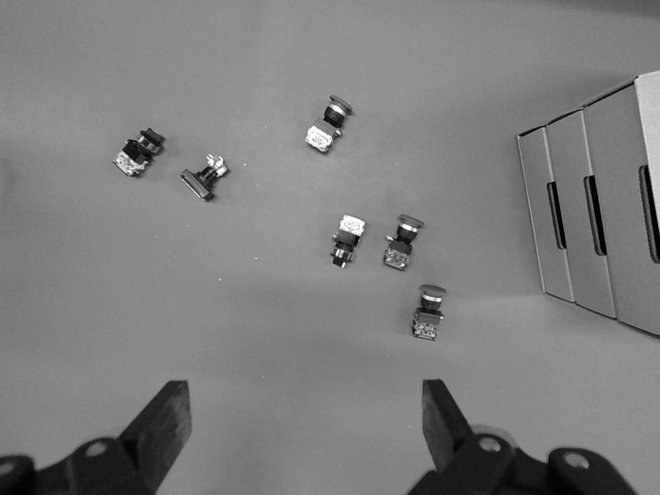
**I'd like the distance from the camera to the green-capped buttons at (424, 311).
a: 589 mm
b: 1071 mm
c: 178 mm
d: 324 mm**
a

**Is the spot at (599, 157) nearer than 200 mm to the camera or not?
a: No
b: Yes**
a

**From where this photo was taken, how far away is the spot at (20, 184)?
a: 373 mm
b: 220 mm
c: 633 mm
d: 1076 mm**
c

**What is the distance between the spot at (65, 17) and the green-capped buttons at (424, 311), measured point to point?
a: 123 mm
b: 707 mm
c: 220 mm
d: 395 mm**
b

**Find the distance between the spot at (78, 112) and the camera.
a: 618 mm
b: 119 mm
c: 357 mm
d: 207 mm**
a

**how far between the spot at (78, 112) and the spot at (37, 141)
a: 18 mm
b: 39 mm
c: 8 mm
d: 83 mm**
d

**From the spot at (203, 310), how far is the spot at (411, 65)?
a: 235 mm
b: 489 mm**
b

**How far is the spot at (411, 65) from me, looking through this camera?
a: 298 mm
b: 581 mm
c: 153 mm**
b

